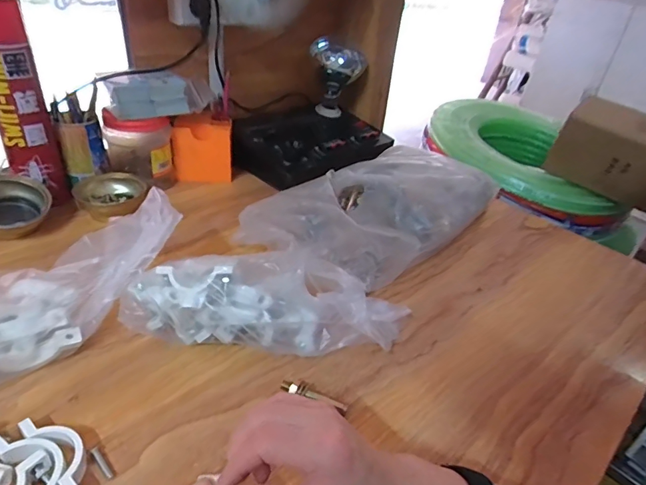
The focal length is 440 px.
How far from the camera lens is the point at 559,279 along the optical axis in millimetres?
628

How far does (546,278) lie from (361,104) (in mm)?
563

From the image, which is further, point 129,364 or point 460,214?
point 460,214

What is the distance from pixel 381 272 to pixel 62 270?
362 mm

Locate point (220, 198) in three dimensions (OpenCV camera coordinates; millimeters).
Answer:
(-175, -74, 744)

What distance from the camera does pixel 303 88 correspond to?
3.616 ft

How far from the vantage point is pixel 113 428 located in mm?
380

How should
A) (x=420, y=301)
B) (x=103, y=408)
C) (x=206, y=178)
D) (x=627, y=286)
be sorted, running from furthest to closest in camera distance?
(x=206, y=178) → (x=627, y=286) → (x=420, y=301) → (x=103, y=408)

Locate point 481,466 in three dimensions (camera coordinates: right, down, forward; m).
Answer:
(0.141, 0.198, 0.388)

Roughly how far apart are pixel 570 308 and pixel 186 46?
714mm

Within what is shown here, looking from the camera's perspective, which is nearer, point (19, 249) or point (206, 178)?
point (19, 249)

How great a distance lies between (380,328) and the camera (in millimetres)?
477

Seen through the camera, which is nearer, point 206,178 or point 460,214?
point 460,214

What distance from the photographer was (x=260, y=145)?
2.620 ft

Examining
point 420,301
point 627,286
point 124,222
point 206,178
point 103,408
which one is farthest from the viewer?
point 206,178

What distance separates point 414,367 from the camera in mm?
477

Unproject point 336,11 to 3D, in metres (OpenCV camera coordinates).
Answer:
(0.031, -0.516, 0.976)

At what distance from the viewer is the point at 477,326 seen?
1.792 feet

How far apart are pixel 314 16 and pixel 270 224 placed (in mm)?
669

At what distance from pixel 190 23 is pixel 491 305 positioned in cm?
62.4

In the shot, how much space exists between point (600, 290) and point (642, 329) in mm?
73

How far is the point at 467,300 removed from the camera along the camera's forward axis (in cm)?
57.6

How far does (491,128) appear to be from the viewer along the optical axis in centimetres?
130.6
